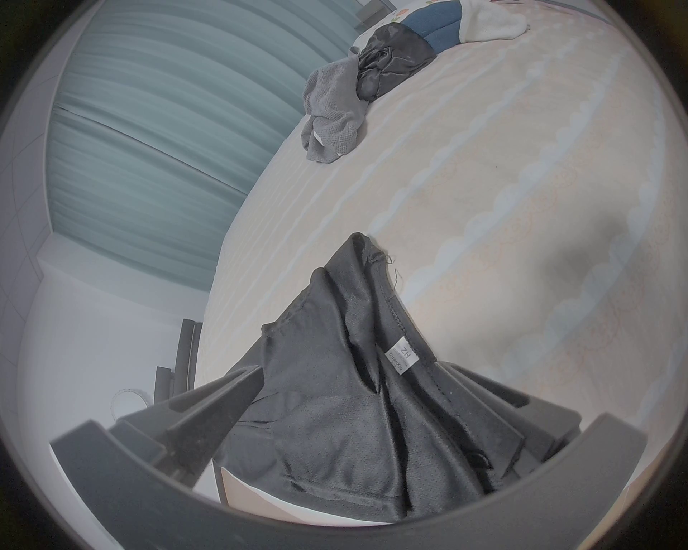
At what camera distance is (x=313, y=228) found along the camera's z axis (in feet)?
0.847

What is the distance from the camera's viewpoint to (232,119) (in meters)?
0.926

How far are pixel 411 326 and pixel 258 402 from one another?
0.760ft

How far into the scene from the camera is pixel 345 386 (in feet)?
0.419

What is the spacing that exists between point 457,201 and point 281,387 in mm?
245

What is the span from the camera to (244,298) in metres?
0.399

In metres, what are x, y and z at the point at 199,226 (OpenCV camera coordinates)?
(-1.377, -0.465, 1.475)

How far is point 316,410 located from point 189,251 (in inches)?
88.71

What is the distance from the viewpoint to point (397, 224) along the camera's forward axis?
0.157 meters

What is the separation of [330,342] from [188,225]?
201.8 centimetres

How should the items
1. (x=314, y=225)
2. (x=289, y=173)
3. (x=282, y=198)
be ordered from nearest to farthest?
(x=314, y=225)
(x=282, y=198)
(x=289, y=173)

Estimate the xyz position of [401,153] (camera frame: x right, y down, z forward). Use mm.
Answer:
(65, -135, 178)

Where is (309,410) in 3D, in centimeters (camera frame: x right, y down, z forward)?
(-3.0, 12.2, 14.4)

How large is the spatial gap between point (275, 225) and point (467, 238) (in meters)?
0.380

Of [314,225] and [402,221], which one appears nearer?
[402,221]

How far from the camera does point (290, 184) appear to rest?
1.405 ft

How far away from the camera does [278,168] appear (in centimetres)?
66.5

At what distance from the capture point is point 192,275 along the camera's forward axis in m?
1.898

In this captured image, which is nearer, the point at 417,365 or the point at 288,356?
the point at 417,365

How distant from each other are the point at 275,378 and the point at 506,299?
0.747 feet

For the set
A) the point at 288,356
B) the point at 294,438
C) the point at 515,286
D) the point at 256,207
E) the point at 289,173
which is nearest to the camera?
the point at 515,286

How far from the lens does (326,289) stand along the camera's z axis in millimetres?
166

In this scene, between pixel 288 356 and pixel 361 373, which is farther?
pixel 288 356
